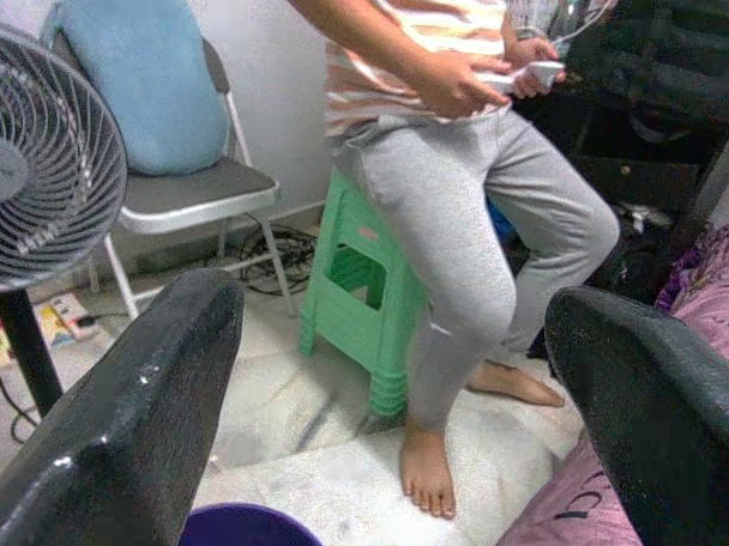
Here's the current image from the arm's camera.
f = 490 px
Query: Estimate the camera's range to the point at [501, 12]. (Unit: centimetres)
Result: 84.4 centimetres
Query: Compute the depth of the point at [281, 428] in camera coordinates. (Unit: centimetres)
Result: 107.9 centimetres
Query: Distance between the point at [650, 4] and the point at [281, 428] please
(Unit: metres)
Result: 1.227 metres
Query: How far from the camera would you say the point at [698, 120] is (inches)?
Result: 39.8 inches
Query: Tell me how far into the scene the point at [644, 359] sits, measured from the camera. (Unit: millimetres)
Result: 72 millimetres
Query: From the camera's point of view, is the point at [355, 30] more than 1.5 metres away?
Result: No
